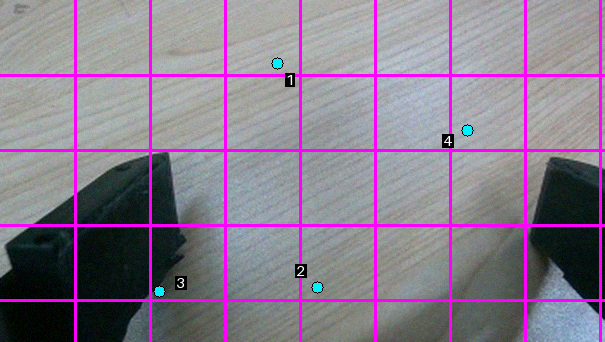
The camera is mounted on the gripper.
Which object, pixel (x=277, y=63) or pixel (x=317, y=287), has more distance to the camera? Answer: pixel (x=277, y=63)
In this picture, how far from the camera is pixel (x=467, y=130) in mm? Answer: roughly 128 mm
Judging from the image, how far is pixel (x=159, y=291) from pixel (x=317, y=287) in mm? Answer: roughly 45 mm
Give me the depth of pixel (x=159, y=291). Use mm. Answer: roughly 111 mm
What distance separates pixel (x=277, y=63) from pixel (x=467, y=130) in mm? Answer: roughly 72 mm
